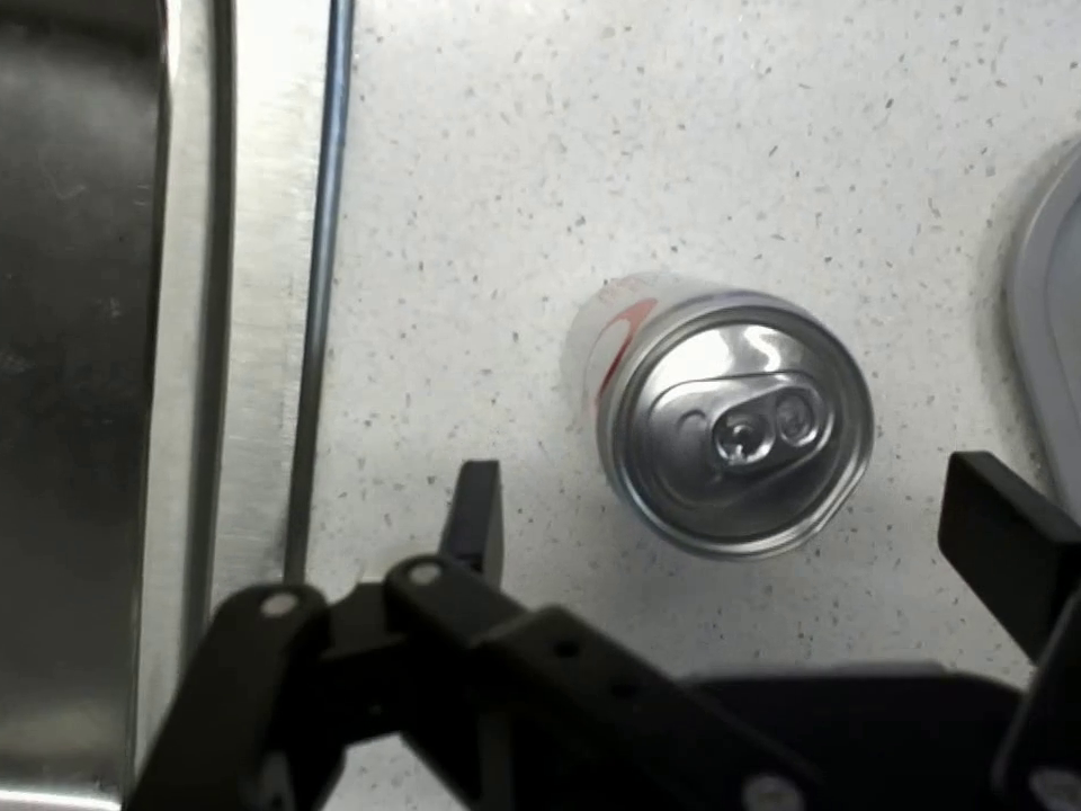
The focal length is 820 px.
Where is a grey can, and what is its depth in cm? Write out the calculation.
Pixel: (713, 379)
Opposite edges: (621, 497), (807, 312)
Span in pixels = √((807 − 621)² + (497 − 312)²) = 262 px
Real span ≈ 5.3 cm
Distance from the camera = focal length × real span / span in pixels = 820 × 5.3 / 262 = 16.6 cm
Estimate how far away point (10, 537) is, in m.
0.390
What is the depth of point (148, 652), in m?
0.271
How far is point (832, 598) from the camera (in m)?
0.291
